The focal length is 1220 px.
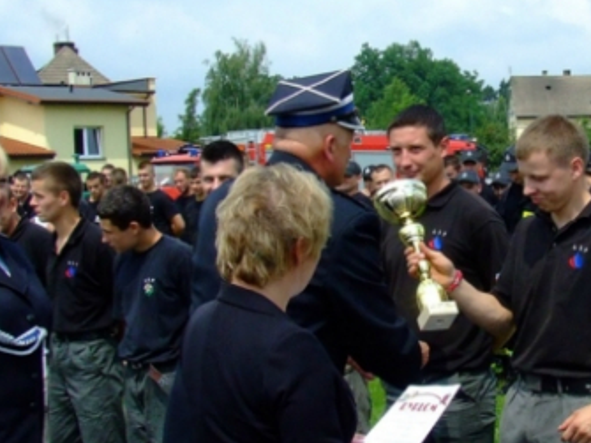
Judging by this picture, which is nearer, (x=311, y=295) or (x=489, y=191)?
(x=311, y=295)

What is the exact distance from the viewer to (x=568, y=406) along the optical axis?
4380mm

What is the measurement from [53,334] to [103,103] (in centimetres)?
4998

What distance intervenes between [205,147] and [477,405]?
9.62ft

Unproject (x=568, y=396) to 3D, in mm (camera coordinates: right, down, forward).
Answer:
(1009, 643, 4402)

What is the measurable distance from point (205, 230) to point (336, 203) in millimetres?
484

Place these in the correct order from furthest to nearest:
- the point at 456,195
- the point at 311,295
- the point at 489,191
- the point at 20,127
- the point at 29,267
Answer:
the point at 20,127
the point at 489,191
the point at 456,195
the point at 29,267
the point at 311,295

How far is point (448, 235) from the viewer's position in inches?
208

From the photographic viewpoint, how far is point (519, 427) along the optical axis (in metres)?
4.53

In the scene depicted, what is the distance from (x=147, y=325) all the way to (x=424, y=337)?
188 cm

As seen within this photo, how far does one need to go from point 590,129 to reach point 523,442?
4306cm

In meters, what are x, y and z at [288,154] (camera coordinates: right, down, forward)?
(-0.02, -0.21, 3.92)

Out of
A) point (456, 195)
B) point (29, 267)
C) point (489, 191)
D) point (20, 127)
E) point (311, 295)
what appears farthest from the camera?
point (20, 127)

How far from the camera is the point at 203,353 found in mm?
3023

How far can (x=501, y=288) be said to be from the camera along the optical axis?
4781mm

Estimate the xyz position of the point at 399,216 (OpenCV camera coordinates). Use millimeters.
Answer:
(363, -19, 4259)

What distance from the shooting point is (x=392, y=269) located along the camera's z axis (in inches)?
214

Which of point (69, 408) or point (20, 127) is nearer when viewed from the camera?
point (69, 408)

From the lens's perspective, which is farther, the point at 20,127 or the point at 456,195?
the point at 20,127

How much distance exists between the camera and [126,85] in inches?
2757

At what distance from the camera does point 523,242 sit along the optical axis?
4.73m

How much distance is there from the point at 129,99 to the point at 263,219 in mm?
55457

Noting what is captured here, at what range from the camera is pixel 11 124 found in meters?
55.8
